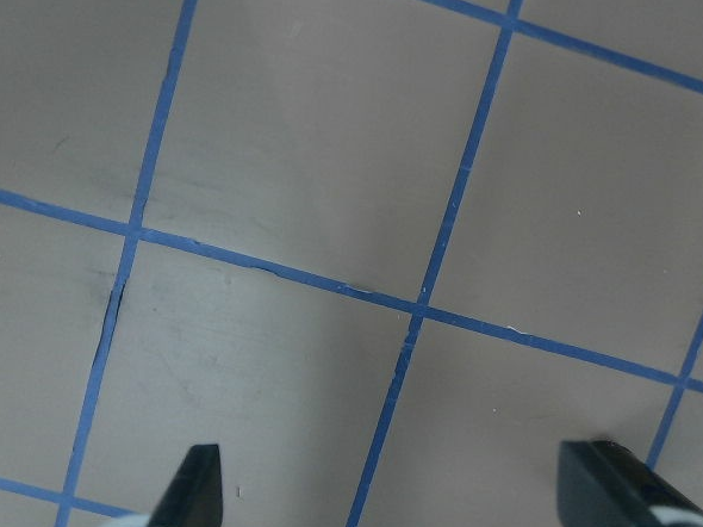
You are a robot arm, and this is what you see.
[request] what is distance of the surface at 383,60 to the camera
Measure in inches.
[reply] 16.9 inches
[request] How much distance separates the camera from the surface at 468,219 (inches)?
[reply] 17.8 inches
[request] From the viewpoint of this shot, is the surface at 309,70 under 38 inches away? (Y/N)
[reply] Y
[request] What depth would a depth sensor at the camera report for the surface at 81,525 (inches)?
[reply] 18.6 inches
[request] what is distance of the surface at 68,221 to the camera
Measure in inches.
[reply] 17.1 inches
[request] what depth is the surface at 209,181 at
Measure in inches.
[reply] 17.1 inches
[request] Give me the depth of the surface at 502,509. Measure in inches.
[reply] 19.4 inches
